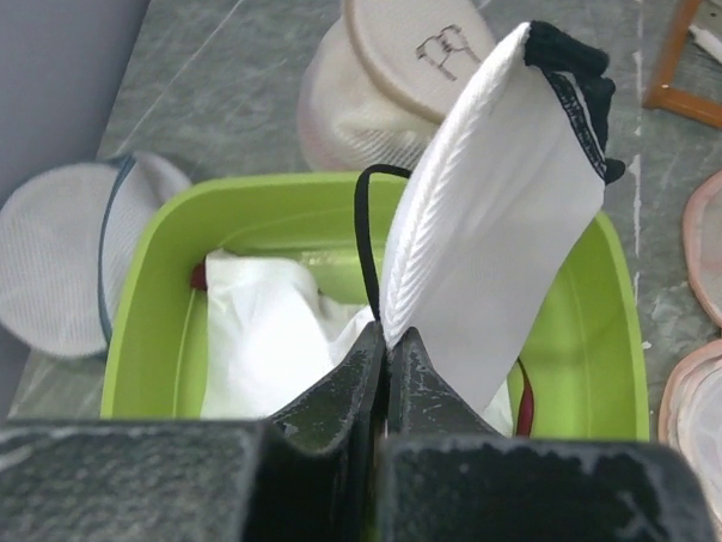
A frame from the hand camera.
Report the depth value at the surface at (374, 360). 11 centimetres
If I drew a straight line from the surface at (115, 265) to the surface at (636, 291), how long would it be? 42 centimetres
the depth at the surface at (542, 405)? 39 centimetres
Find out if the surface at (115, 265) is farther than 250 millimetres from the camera yes
